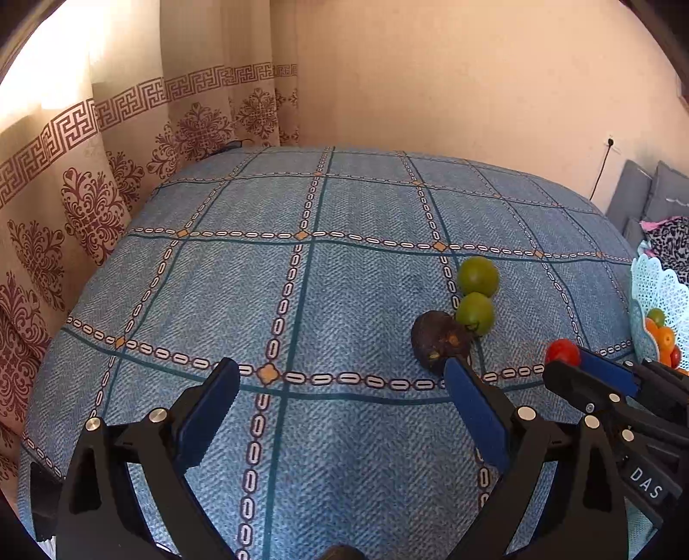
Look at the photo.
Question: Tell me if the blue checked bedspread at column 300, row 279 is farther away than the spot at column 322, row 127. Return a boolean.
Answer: False

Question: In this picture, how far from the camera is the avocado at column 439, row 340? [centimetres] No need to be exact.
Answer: ~14 centimetres.

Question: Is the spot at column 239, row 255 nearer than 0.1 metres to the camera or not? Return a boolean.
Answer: False

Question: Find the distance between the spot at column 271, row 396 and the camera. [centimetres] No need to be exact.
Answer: ~14 centimetres.

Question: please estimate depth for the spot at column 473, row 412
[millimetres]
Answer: ~80 millimetres.

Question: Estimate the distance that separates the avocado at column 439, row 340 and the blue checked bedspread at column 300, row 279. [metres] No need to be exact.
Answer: ~0.11 metres.

